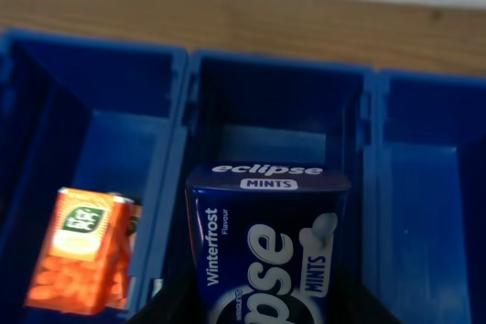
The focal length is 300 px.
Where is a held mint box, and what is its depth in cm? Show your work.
Position in the image: (271, 238)
Edges: (192, 246), (334, 246)
Apparent size = 334 - 192 = 142 px
True size: about 3.2 cm
Distance = focal length * true size / apparent size = 300 * 3.2 / 142 = 6.8 cm
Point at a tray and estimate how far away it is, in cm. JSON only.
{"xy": [183, 137], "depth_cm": 14.4}
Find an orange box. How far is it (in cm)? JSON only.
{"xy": [81, 247], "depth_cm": 16.1}
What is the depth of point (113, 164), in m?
0.219
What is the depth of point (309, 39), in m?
0.265
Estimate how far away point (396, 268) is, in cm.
20.7
